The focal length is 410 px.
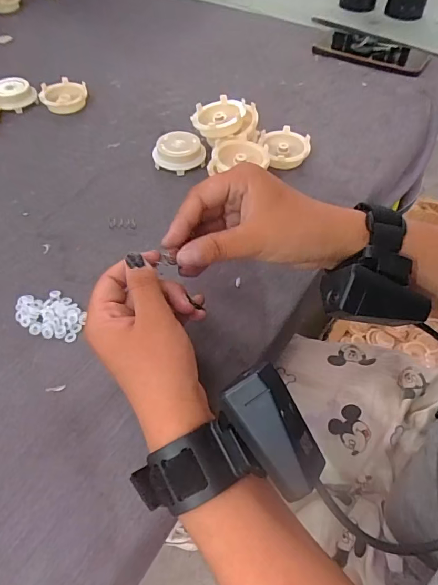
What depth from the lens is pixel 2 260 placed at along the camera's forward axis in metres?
0.376

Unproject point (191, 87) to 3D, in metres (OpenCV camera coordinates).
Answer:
(-0.038, -0.283, 0.585)

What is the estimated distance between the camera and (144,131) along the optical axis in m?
0.518

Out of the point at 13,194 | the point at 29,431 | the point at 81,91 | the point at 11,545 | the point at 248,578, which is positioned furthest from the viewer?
the point at 81,91

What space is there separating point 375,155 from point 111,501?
45.3 centimetres

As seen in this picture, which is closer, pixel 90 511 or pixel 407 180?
pixel 90 511

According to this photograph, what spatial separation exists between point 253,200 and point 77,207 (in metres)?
0.226

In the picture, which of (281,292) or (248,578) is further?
(281,292)

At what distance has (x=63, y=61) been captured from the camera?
0.609 metres

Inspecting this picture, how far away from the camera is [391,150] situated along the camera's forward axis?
1.631ft

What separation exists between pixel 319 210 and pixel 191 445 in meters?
0.173

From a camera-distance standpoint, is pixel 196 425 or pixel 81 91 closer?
pixel 196 425

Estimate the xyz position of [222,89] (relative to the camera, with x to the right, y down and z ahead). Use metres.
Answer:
(0.005, -0.283, 0.593)

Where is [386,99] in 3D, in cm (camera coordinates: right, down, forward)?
(22.8, -26.0, 57.2)

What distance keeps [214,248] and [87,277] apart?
0.471 ft

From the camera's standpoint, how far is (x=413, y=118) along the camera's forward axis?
546mm

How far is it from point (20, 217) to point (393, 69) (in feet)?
1.823

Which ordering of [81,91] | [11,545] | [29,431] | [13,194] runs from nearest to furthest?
[11,545] < [29,431] < [13,194] < [81,91]

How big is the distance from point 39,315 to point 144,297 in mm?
131

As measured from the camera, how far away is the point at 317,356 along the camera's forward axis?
41.8cm

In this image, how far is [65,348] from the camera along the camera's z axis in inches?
12.44

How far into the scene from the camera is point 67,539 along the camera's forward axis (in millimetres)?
234

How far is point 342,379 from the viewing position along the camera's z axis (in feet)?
1.300
